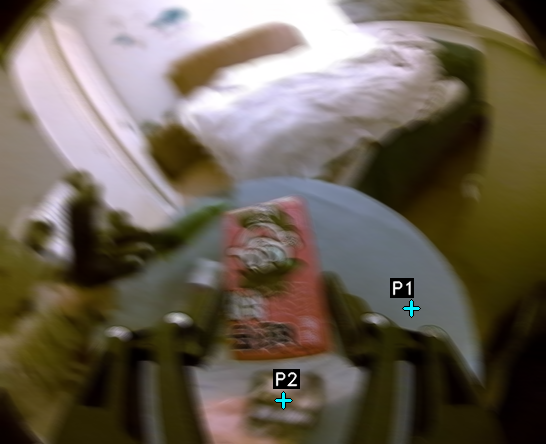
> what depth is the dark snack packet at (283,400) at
13 cm
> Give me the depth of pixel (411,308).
14 cm
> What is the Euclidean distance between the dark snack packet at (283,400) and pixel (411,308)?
13 cm
